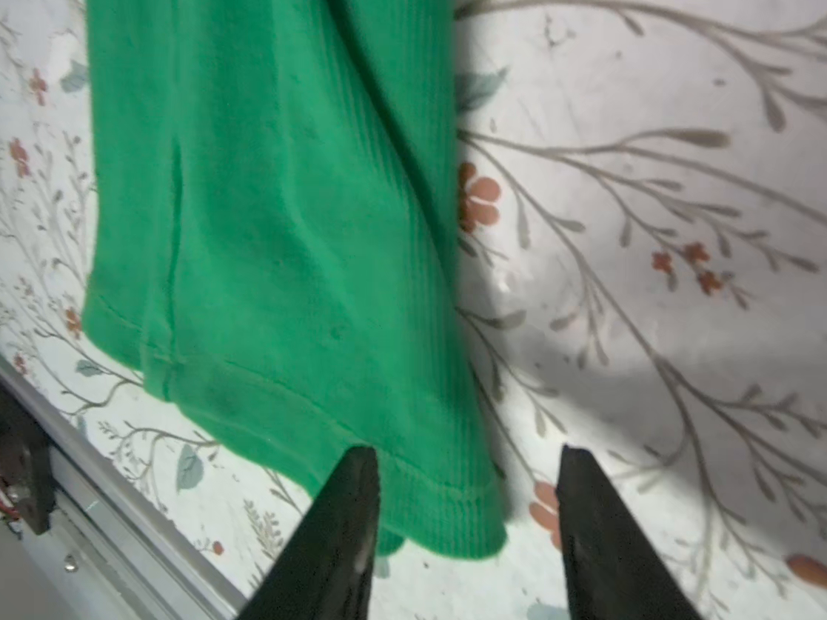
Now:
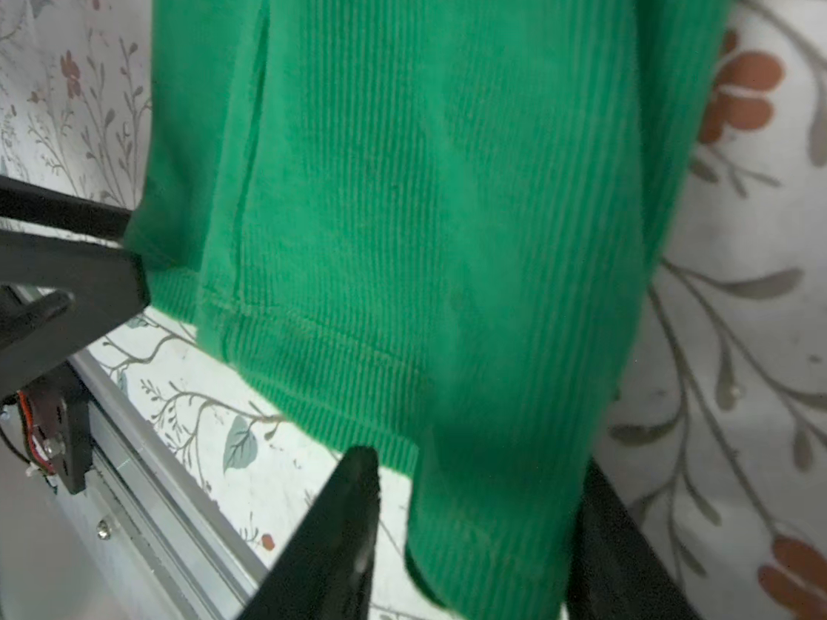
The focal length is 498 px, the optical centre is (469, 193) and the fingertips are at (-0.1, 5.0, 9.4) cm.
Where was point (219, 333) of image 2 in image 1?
[161, 379]
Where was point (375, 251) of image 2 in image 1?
[268, 310]
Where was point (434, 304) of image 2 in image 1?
[314, 343]
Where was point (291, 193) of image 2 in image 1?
[205, 271]
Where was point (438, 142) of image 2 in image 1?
[303, 229]
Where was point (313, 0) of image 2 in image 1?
[207, 139]
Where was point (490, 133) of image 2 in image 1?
[336, 222]
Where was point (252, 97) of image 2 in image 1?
[172, 200]
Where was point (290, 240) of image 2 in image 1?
[208, 304]
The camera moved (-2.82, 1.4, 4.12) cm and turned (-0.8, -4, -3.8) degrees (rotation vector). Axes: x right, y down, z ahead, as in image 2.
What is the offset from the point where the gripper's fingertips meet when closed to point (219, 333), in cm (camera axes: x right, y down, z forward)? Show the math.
Match in image 1: (161, 379)
Lens distortion: small
Without the rotation = (161, 379) rotated by (0.8, 4, 3.8) degrees = (198, 345)
Disparity in x = 198 - 219 = -21 px
Pixels from centre = 198 - 469 = -271 px
Depth = (focal length * move right - pixels from centre * move ahead) / disparity = (498 * (-2.82) - (-271) * 4.12) / (-21) = (-1404.36 - (-1116.52)) / (-21) = -287.84 / (-21) = 13.7 cm
Right of the camera ~ -6.9 cm
Down from the camera ~ 3.6 cm
Offset = (right, down, depth) - fingertips = (-6.9, 3.6, 13.7) - (-0.1, 5.0, 9.4) = (-6.8, -1.4, 4.3) cm
Is that point where the fingertips would close? no
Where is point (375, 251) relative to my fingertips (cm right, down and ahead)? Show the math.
Match in image 1: (268, 310)
Lens distortion: small
Without the rotation = (268, 310) rotated by (0.8, 4, 3.8) degrees = (301, 288)
Disparity in x = 301 - 375 = -74 px
Pixels from centre = 301 - 469 = -168 px
Depth = (focal length * move right - pixels from centre * move ahead) / disparity = (498 * (-2.82) - (-168) * 4.12) / (-74) = (-1404.36 - (-692.16)) / (-74) = -712.2 / (-74) = 9.6 cm
Right of the camera = (x - centre x) * depth / focal length = (375 - 469) * 9.6 / 498 = -1.8 cm
Down from the camera = (y - centre y) * depth / focal length = (251 - 193) * 9.6 / 498 = 1.1 cm
Offset = (right, down, depth) - fingertips = (-1.8, 1.1, 9.6) - (-0.1, 5.0, 9.4) = (-1.7, -3.9, 0.2) cm
Is that point where the fingertips would close? no
